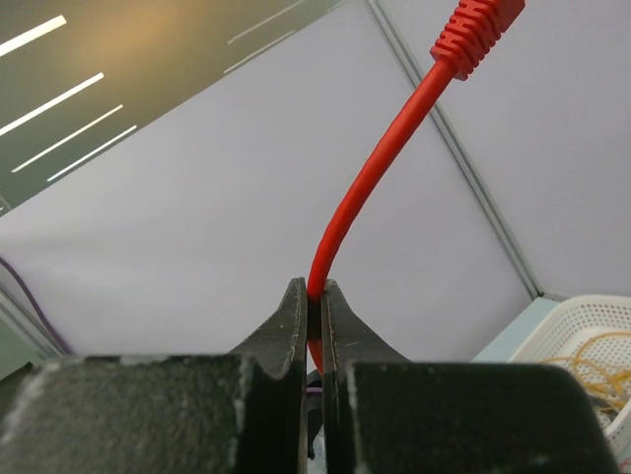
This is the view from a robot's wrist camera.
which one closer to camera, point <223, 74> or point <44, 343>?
point <44, 343>

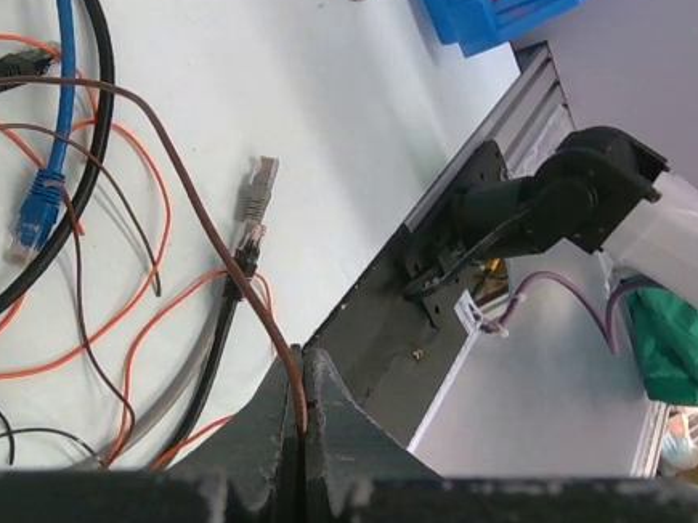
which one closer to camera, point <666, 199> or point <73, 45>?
point <73, 45>

